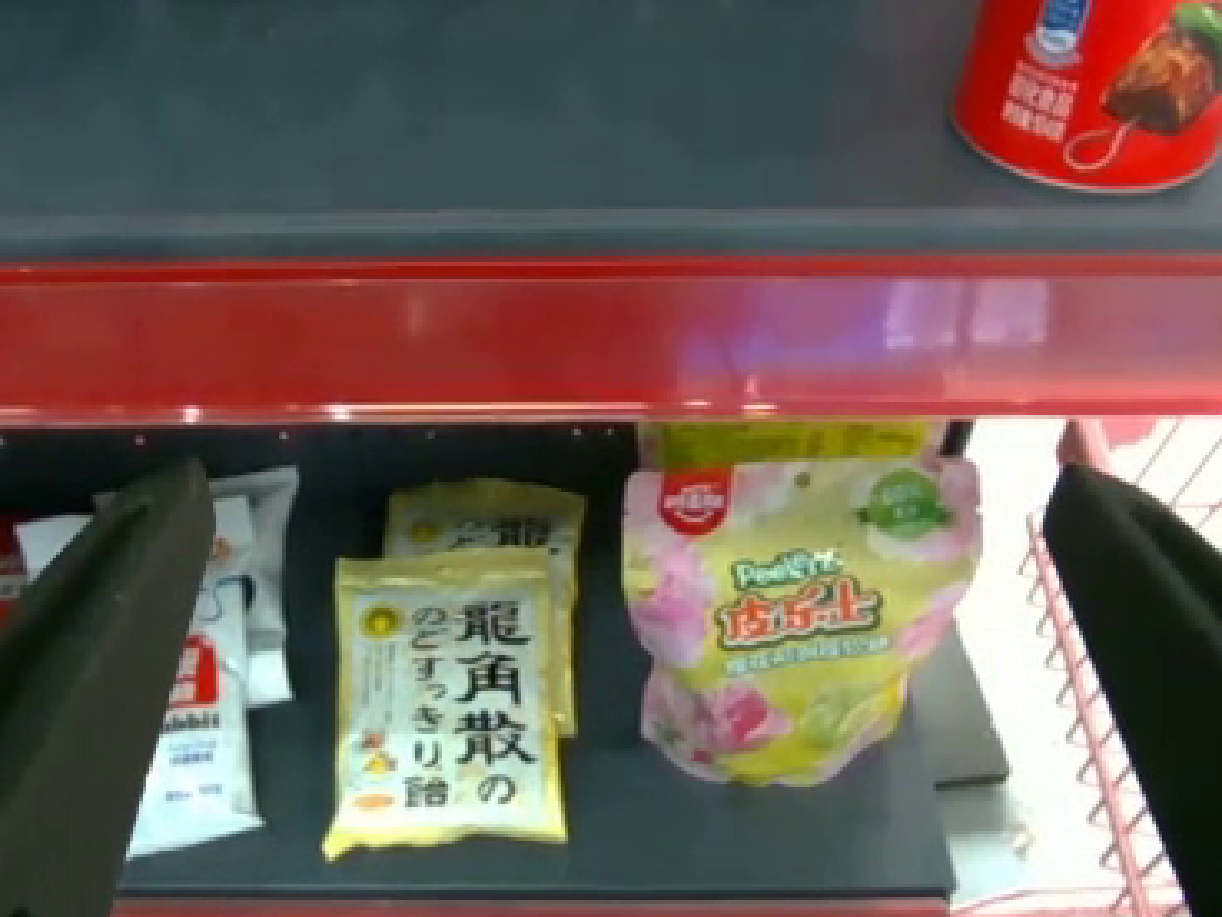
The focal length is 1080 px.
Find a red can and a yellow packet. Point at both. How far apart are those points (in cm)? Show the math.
Red can: pixel (1124, 31), depth ≈ 25.1 cm
Yellow packet: pixel (446, 616), depth ≈ 67.1 cm
Offset in the image plane ≈ 25.8 cm
Depth offset = 67.1 - 25.1 = 42.0 cm
Distance = √(offset in the image plane² + depth offset²) = √(25.8² + 42.0²) = 49.3 cm
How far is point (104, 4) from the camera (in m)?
0.345
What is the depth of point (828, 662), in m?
0.564
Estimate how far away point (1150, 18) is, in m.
0.249
